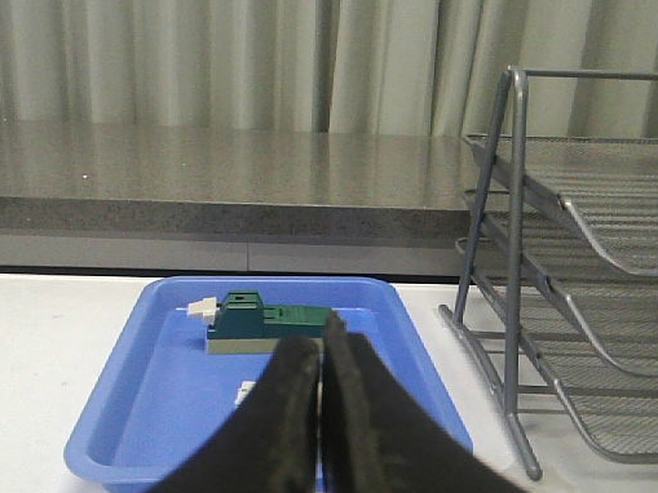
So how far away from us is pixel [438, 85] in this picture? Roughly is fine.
About 1.32 m.
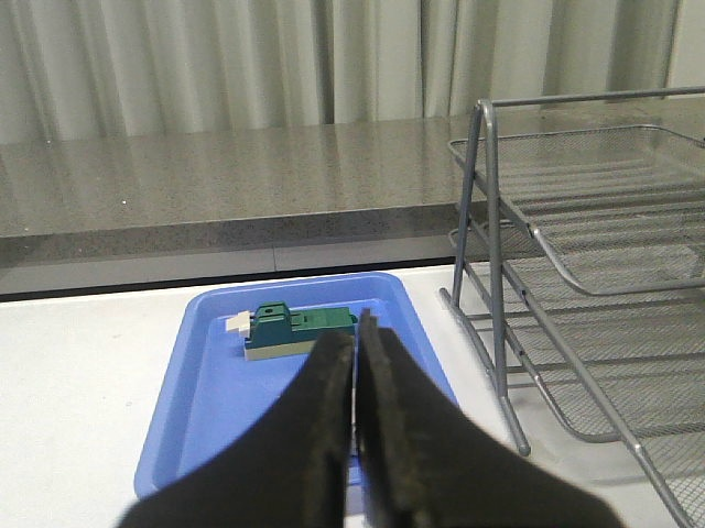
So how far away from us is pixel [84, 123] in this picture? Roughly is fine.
About 1.26 m.
